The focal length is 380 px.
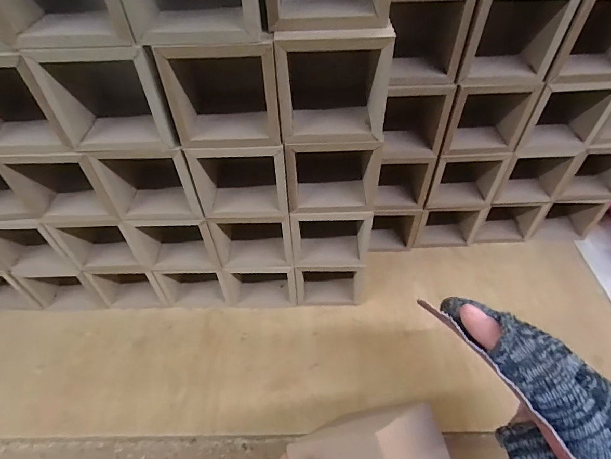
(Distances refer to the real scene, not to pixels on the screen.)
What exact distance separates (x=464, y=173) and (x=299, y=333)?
22.9cm

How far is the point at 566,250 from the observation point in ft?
1.311

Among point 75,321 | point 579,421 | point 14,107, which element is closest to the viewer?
point 579,421

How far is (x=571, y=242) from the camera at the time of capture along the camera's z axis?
15.88 inches

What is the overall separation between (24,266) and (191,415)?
196mm

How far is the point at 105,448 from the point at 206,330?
114 mm

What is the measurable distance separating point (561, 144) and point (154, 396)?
1.309 feet

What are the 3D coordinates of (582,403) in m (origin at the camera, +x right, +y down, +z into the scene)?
(0.122, 0.076, 0.168)

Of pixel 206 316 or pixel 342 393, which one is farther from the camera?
pixel 206 316

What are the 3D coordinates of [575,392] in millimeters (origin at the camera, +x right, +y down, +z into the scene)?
(121, 73, 171)

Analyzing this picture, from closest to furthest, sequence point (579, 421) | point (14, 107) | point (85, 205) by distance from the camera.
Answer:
1. point (579, 421)
2. point (14, 107)
3. point (85, 205)

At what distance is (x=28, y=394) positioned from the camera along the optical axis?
318 millimetres

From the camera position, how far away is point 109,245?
0.342m

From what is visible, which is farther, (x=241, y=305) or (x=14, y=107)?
(x=241, y=305)

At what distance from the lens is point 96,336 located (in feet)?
1.149

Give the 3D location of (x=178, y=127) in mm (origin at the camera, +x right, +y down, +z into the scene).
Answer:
(-74, -60, 225)

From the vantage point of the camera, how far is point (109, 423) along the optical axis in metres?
0.302

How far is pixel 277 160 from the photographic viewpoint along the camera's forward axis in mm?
242

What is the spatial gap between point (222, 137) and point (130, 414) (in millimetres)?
233

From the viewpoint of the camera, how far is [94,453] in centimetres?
29.2

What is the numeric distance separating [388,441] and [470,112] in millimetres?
280

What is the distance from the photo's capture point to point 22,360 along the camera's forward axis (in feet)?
1.113

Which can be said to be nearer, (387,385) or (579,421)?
(579,421)
